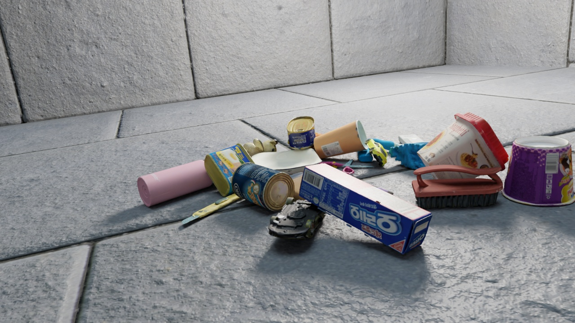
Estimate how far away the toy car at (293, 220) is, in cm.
66.6
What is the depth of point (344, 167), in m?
0.960
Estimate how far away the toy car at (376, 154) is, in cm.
97.8
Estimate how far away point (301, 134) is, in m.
1.083
